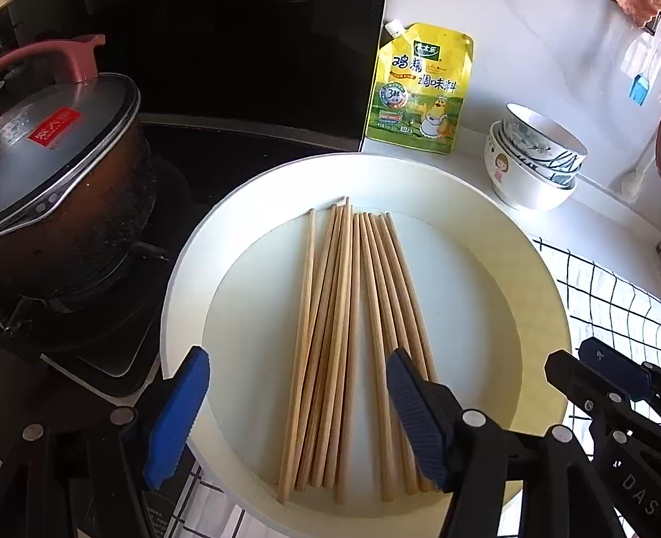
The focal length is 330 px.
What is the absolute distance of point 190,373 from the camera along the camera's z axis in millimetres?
92

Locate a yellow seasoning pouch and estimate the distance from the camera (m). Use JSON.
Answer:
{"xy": [422, 87], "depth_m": 0.366}

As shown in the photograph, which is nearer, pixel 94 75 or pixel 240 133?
pixel 94 75

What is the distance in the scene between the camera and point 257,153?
1.247 ft

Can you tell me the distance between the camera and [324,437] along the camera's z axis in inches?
7.38

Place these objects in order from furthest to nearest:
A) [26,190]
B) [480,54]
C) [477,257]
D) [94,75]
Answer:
[480,54], [477,257], [94,75], [26,190]

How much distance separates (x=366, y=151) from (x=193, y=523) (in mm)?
434

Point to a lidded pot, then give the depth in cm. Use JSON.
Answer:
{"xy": [43, 188], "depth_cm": 12.0}

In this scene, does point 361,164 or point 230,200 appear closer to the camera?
point 230,200

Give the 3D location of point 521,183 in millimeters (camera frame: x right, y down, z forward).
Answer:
(224, -97, 324)

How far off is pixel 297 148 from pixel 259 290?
0.221m

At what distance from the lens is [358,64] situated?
30.9 cm

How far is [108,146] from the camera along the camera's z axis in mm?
149

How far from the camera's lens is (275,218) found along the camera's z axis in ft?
0.901

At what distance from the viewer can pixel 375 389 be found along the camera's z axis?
0.214 metres

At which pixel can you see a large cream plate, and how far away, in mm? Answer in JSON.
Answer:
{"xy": [534, 295], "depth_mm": 238}

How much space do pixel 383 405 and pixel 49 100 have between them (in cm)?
32.6

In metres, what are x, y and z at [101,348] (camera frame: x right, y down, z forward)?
(-0.190, 0.068, 0.218)

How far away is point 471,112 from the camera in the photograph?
1.273ft

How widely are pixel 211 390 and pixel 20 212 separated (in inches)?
6.56
